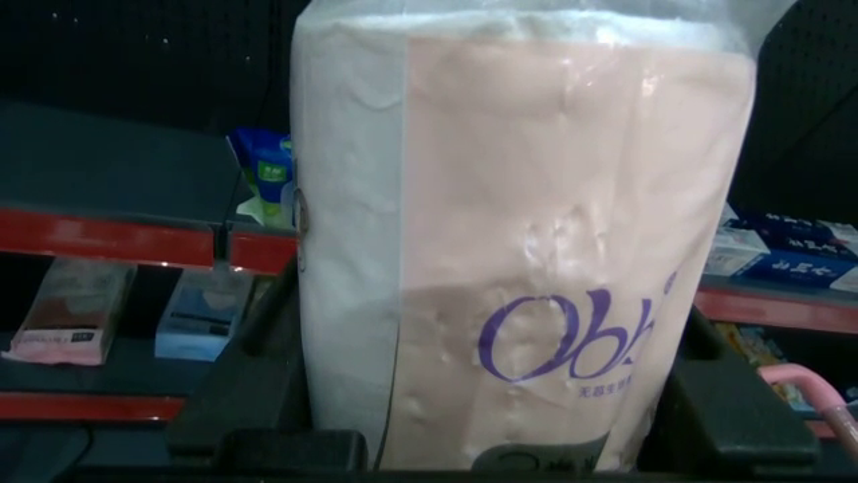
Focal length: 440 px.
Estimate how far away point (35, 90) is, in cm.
46.8
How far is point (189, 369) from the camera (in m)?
0.715
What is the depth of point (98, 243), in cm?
38.8
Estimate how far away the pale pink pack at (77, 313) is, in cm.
66.3
